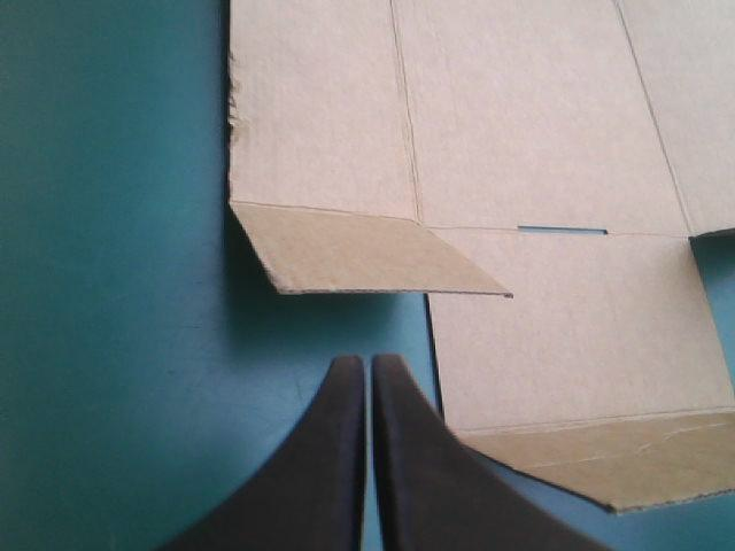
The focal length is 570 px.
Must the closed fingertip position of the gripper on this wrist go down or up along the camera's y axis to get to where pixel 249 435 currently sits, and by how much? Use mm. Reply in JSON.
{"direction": "down", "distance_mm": 46}

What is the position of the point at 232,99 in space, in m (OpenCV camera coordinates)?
(-0.066, -0.075, 0.287)

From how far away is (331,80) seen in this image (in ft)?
1.02

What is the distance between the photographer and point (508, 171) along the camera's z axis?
32.2 centimetres

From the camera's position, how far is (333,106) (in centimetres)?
30.5

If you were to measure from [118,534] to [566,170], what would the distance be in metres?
0.29

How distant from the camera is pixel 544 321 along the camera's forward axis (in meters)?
0.29

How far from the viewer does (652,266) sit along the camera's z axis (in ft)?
1.07

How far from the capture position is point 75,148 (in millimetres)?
256

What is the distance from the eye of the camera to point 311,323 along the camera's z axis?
10.13 inches

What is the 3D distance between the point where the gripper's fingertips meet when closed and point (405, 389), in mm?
23

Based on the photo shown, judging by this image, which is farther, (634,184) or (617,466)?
(634,184)

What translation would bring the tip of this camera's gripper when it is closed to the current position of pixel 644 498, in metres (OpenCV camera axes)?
(0.080, 0.042, 0.047)

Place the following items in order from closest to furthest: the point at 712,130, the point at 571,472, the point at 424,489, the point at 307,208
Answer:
the point at 424,489 → the point at 571,472 → the point at 307,208 → the point at 712,130

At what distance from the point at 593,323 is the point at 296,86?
0.20 metres

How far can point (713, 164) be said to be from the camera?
1.215ft

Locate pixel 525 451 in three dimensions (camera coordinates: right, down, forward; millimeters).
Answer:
(68, 85, 239)

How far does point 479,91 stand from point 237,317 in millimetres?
197

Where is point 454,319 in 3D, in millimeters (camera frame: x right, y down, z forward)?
(45, 36, 280)

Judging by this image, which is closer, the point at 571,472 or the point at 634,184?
the point at 571,472

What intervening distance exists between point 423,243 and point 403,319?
3.9 centimetres

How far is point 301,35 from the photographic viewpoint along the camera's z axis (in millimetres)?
316

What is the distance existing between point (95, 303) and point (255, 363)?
0.07 meters

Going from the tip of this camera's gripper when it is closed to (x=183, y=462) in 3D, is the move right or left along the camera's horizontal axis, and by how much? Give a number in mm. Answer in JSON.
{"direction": "left", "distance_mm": 72}

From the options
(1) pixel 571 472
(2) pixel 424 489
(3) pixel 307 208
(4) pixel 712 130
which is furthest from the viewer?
(4) pixel 712 130

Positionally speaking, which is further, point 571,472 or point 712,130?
point 712,130

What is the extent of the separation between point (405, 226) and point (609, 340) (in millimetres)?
124
